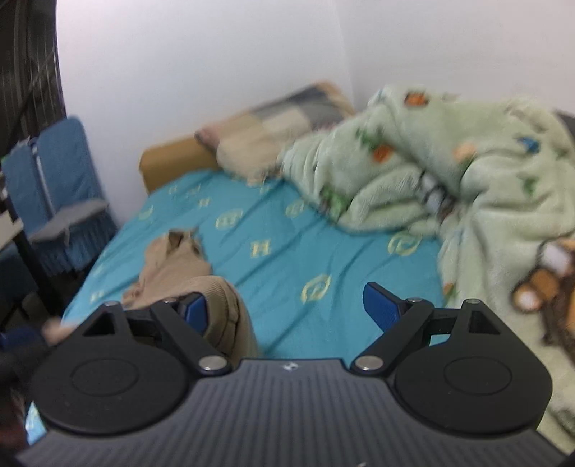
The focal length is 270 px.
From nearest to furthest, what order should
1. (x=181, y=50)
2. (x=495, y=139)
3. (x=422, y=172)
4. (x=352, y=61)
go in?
1. (x=495, y=139)
2. (x=422, y=172)
3. (x=181, y=50)
4. (x=352, y=61)

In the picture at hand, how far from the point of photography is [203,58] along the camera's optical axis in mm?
1070

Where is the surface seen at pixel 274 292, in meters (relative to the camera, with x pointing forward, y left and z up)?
(0.427, 0.028, -0.114)

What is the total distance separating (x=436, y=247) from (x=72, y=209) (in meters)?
1.560

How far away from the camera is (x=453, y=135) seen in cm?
36.3

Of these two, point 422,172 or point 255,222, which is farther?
point 255,222

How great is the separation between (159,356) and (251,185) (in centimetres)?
88.6

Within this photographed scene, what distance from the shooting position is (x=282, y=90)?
3.986ft

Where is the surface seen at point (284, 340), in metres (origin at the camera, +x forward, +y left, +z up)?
(0.332, 0.010, -0.157)

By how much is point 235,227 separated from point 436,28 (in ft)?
2.785

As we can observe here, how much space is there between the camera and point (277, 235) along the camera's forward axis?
0.593 meters

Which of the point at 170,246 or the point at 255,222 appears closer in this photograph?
the point at 170,246

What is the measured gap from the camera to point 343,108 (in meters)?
1.108

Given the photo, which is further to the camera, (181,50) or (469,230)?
(181,50)

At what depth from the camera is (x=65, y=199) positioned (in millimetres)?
1110

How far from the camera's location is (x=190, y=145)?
113.0 centimetres

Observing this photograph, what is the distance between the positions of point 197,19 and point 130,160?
0.806m

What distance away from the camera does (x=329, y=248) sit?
1.715ft

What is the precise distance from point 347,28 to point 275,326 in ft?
4.478

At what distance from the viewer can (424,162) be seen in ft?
1.359

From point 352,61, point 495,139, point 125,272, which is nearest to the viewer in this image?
point 495,139

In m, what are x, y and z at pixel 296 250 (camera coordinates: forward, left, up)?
(0.535, -0.009, -0.055)

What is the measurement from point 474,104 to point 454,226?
0.791ft
